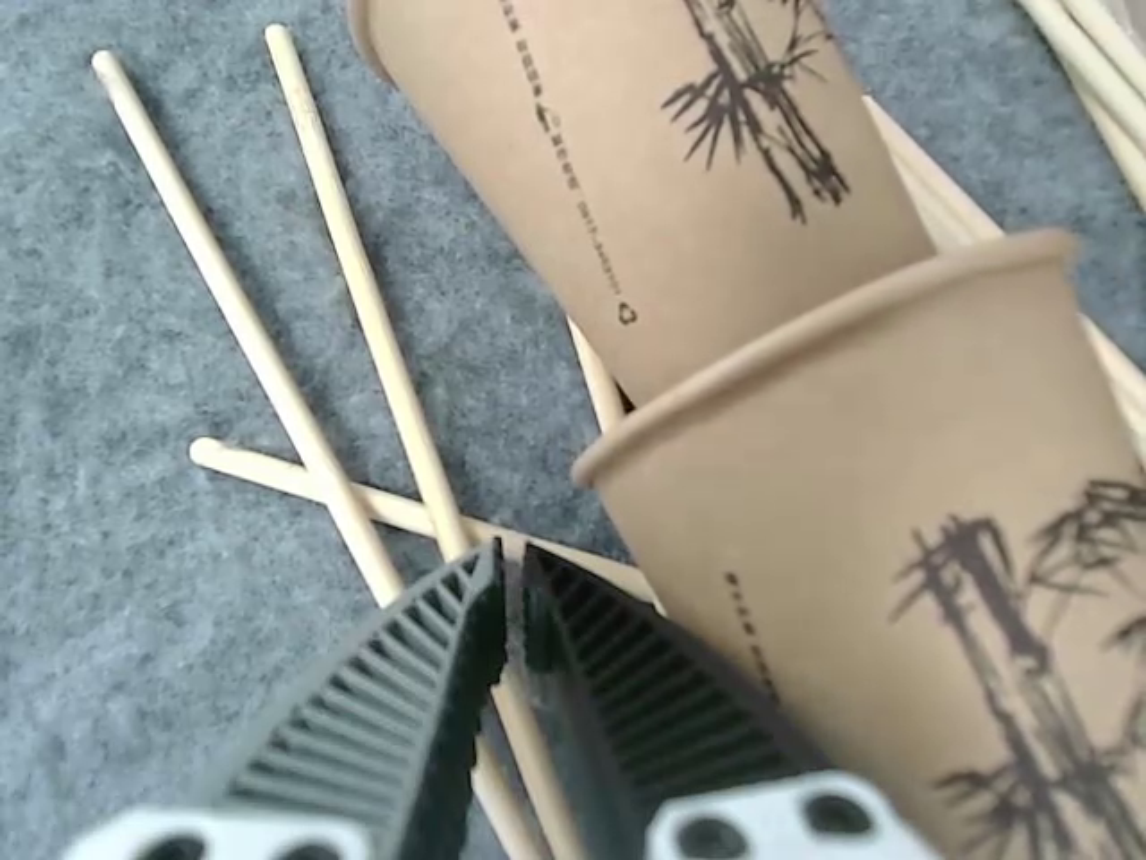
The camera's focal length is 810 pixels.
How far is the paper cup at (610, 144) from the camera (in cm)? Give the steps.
Actual size ≈ 5.6 cm
Opposite edges: (490, 206), (826, 34)
Size in the image = sqrt((826 - 490)^2 + (206 - 34)^2) = 377 px
Depth = focal length * actual size / size in the image = 810 * 5.6 / 377 = 12.0 cm
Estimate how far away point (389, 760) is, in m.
0.082
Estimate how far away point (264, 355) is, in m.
0.155
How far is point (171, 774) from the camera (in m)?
0.139
